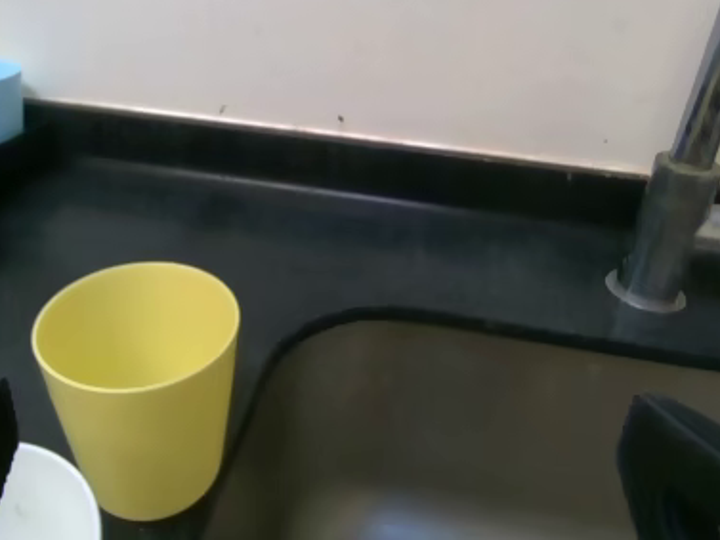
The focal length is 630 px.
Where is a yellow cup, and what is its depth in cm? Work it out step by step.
Position in the image: (138, 327)
Endpoints: (114, 268), (198, 499)
Size in pixels = sqrt((198 - 114)**2 + (499 - 268)**2) = 246 px
Real size ~ 9.9 cm
Depth = focal length * real size / size in pixels = 630 * 9.9 / 246 = 25.4 cm
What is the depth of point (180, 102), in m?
0.515
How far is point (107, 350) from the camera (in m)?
0.262
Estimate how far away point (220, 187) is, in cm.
49.9
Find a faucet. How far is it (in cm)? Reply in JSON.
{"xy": [684, 226], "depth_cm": 35.1}
